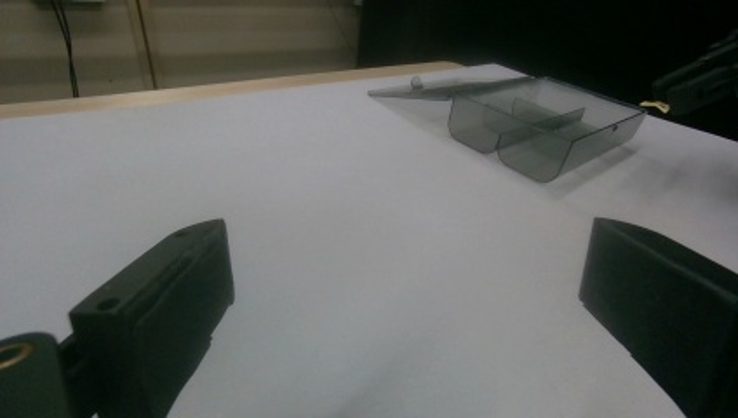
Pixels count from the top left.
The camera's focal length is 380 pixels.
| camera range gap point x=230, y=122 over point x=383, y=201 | 7 centimeters |
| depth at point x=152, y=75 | 127 centimeters |
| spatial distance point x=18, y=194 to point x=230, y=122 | 16 centimeters |
